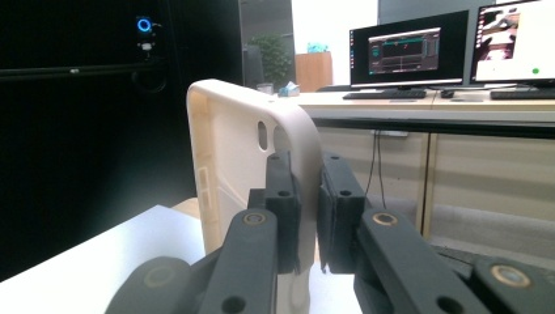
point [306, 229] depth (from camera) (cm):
10
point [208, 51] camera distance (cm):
143
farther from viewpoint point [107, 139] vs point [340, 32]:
point [340, 32]
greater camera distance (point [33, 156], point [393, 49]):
point [393, 49]
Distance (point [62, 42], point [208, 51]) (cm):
61
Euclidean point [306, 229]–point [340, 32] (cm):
437
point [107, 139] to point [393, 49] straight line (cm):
157
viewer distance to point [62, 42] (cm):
118
